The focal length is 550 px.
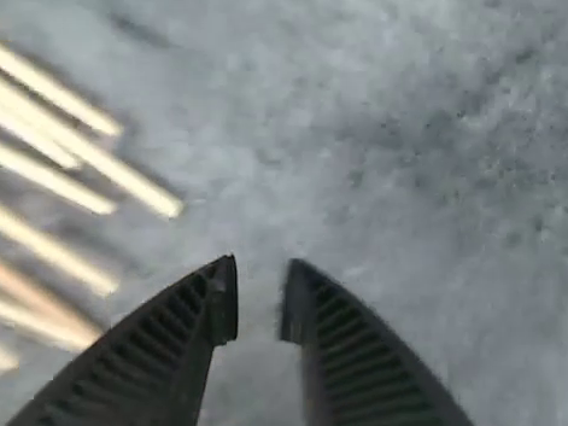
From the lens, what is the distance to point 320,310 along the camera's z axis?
0.111m

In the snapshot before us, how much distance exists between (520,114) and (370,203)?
5.6 cm

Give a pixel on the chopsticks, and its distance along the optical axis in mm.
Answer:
(1, 151), 169 mm

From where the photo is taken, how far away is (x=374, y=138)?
18.0cm

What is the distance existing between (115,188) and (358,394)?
114 millimetres

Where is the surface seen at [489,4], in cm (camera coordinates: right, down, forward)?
(6.4, -6.6, 17.2)

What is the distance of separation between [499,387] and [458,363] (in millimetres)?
18

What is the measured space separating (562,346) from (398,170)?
0.088m

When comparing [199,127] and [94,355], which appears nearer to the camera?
[94,355]

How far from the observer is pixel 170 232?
0.182m

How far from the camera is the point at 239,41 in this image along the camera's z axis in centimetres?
16.9

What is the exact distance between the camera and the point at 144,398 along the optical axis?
0.286 ft

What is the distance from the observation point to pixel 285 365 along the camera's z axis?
196 mm

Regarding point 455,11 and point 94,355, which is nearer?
point 94,355

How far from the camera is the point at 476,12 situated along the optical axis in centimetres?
17.3

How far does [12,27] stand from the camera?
0.163 metres

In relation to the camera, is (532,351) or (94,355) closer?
(94,355)

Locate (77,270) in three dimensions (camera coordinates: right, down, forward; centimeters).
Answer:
(-6.8, 1.9, 18.0)
